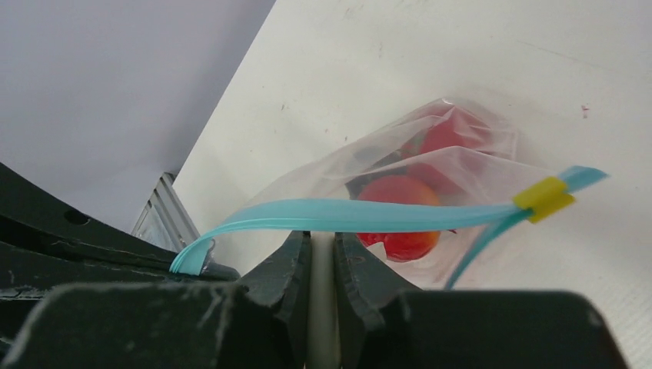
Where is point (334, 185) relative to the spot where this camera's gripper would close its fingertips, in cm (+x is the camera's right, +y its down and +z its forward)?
(1.1, -2.0, 24.6)

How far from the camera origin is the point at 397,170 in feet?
1.129

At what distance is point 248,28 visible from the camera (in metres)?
0.594

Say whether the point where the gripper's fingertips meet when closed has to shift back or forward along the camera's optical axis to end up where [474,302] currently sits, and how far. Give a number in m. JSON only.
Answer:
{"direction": "back", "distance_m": 0.117}

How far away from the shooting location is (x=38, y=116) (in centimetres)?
48.8

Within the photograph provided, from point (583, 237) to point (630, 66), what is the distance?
139mm

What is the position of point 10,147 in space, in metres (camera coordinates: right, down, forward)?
(-0.471, -0.059, 0.490)

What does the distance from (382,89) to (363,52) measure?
0.066 meters

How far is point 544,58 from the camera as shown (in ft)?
0.967

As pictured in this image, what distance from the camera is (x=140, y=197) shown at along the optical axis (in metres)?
0.667

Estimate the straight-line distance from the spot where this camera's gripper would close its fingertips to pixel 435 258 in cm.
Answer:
19.1

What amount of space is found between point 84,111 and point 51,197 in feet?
1.568

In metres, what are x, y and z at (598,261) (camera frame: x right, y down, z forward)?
(0.204, 0.056, 0.246)

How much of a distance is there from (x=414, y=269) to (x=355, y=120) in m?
0.192

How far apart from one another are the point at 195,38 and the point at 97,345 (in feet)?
2.035

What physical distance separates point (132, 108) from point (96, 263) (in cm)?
51.1

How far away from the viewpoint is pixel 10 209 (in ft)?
0.416

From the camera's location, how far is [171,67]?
0.559 meters

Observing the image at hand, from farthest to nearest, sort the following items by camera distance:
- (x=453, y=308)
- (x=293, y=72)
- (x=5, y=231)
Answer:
(x=293, y=72) > (x=5, y=231) > (x=453, y=308)

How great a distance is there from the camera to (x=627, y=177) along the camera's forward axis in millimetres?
245

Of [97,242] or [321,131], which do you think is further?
[321,131]

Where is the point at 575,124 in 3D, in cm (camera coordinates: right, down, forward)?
(20.5, -5.2, 27.1)

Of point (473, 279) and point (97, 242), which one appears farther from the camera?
point (473, 279)

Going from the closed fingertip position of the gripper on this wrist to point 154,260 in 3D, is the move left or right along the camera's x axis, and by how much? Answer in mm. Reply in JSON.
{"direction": "left", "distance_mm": 77}

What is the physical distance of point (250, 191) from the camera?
1.629 feet

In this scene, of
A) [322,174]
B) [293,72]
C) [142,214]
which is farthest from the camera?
[142,214]
